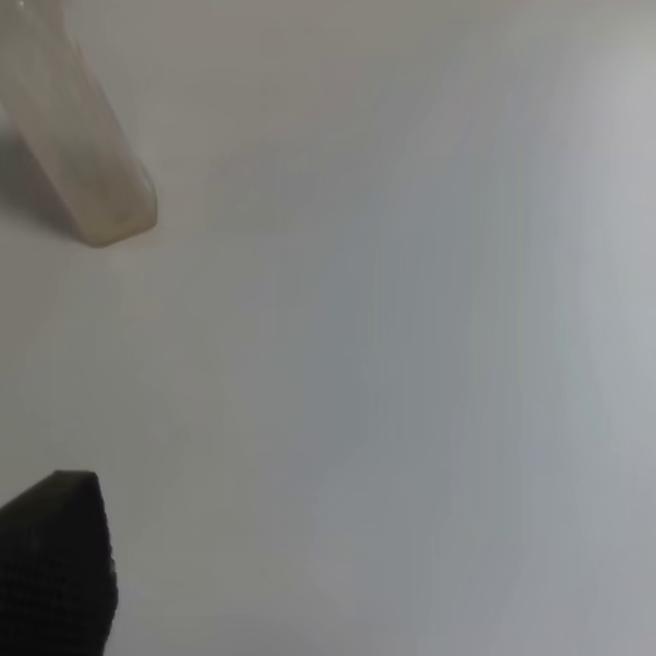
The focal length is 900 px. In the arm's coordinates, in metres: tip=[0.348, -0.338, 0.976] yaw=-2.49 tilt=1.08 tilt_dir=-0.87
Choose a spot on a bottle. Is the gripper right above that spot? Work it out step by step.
Bottle: at (69, 129)
Spot straight below the gripper: below the picture
Offset right in the picture ≈ -0.198 m
Offset up in the picture ≈ 0.298 m
Picture right, in the arm's axes = (cos(yaw), sin(yaw)) = (cos(-2.49), sin(-2.49)) = (-0.795, -0.606)
Picture up, in the arm's axes = (-sin(yaw), cos(yaw)) = (0.606, -0.795)
Move = offset right · picture right + offset up · picture up = -0.198 · (-0.795, -0.606) + 0.298 · (0.606, -0.795) = (0.338, -0.117) m
Target = tip + move = (0.348, -0.338) + (0.338, -0.117) = (0.686, -0.455) m
Length of the move = √(0.338² + (-0.117)²) = 0.358 m
Lined up (within 0.02 m)? 0.358 ≥ 0.02, so no
